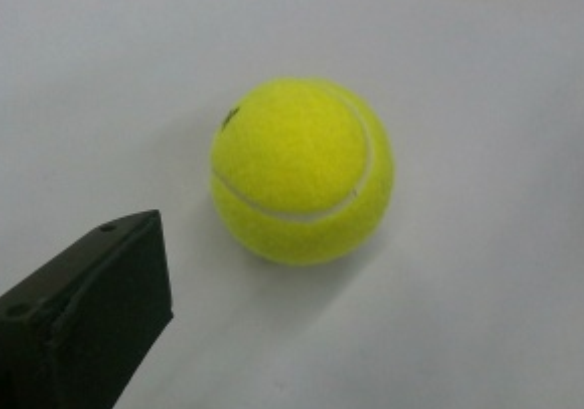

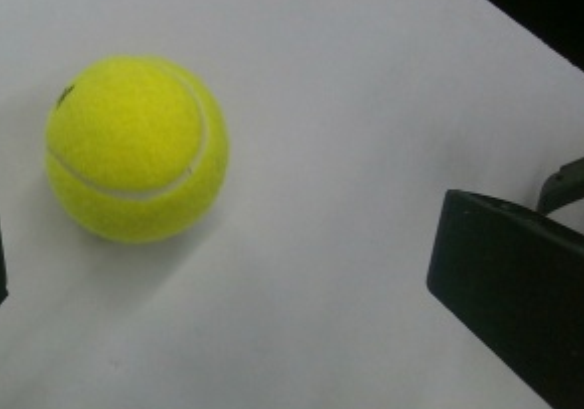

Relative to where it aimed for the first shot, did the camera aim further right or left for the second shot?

Right.

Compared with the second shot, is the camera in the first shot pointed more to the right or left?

Left.

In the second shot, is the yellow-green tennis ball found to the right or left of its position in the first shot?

Left.

